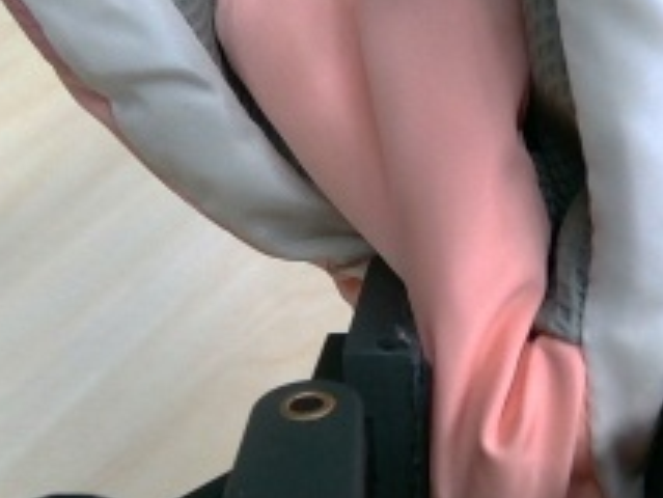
The 3D distance between pixel 228,437 and pixel 172,263 comes to 7.9 centimetres.
For pixel 543,291 versus pixel 101,210, the deeper object is pixel 101,210.
Out of pixel 228,437 and pixel 381,234, the one further from the camera is pixel 228,437.
From where the picture was taken, pixel 421,294 is about 7.8 centimetres away.
